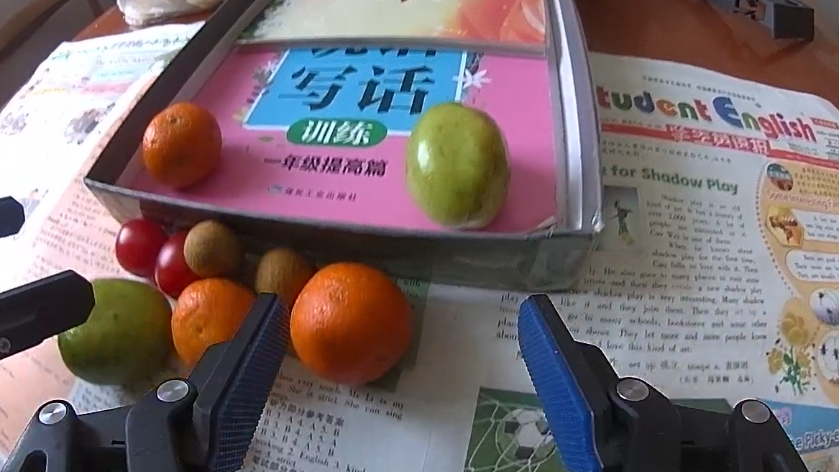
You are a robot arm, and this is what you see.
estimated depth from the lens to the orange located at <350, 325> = 12.5cm
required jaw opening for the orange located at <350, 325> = 3.8cm
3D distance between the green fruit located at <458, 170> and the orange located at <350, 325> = 6.2cm
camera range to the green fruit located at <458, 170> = 14.8cm
